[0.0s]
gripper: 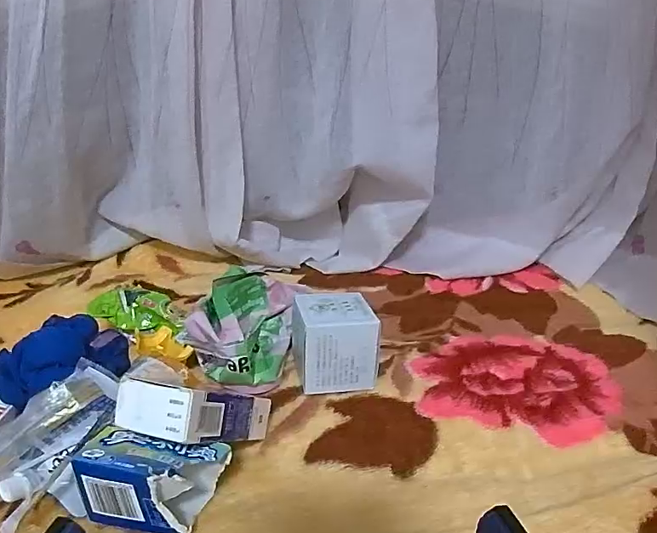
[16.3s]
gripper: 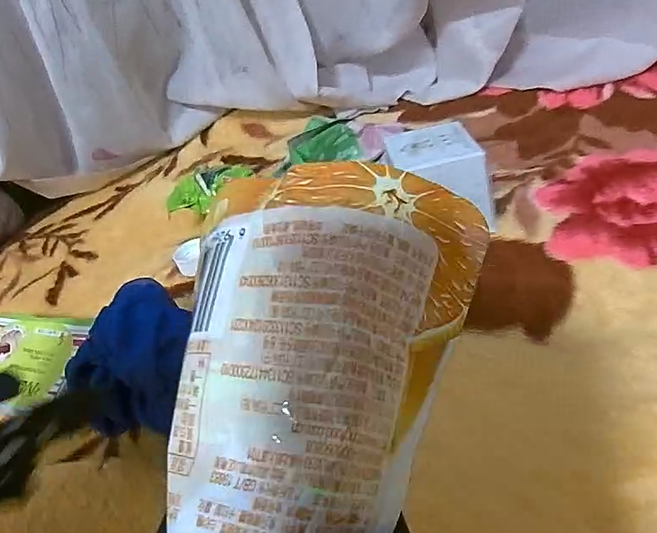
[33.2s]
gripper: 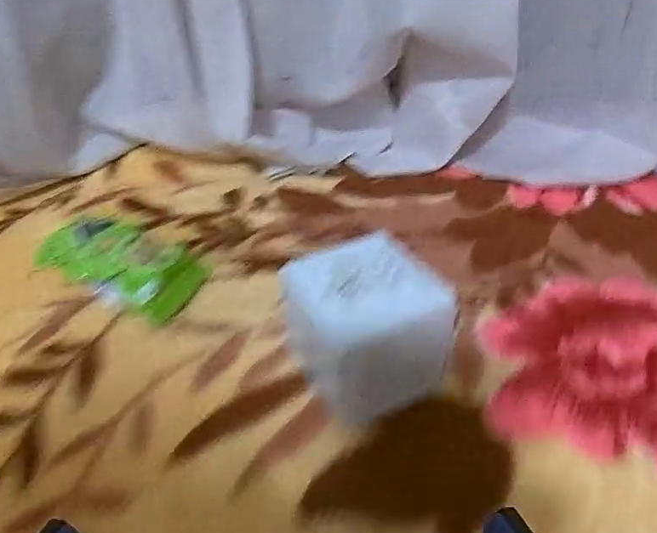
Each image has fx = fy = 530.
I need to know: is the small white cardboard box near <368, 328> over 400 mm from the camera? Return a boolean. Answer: False
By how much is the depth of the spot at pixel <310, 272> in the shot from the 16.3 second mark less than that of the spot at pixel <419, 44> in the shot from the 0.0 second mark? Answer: 476 mm.
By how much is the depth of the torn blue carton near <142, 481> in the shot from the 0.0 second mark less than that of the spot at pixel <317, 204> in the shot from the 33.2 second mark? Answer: 192 mm.
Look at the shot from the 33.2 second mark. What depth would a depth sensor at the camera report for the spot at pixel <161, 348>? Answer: 304 mm.
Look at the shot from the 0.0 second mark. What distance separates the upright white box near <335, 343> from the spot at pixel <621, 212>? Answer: 474 mm.
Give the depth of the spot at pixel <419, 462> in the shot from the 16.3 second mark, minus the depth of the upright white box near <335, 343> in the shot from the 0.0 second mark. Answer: -175 mm.
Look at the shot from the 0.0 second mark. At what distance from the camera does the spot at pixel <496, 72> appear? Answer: 624 mm.
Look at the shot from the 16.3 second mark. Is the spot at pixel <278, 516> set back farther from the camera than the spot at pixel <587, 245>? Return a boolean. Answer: False
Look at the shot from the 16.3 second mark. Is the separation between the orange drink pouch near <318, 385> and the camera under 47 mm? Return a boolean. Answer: False
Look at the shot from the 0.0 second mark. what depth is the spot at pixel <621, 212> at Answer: 627 mm.
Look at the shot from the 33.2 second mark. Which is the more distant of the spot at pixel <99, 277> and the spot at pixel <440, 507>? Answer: The spot at pixel <99, 277>.
